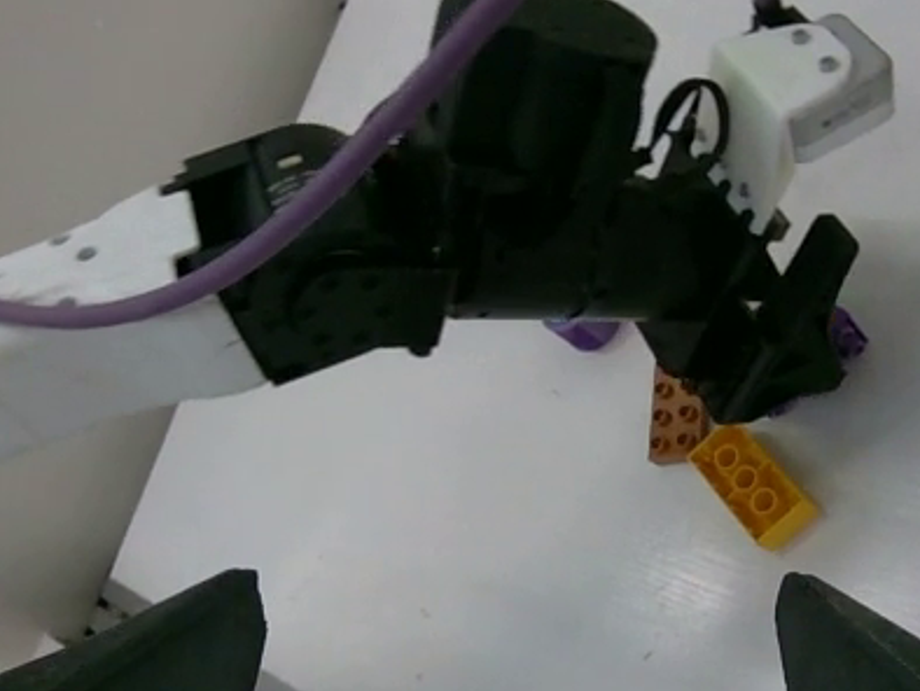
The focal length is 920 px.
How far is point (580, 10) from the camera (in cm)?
28.7
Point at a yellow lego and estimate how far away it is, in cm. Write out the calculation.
Location: (736, 468)
Edge pixels: (729, 506), (774, 465)
Span in the image = √((774 − 729)² + (506 − 465)²) = 61 px
Real span ≈ 3.0 cm
Distance = focal length × real span / span in the image = 920 × 3.0 / 61 = 45.2 cm
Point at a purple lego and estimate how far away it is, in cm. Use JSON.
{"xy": [575, 339], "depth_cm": 55.4}
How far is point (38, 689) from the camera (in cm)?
9.3
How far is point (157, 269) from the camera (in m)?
0.287
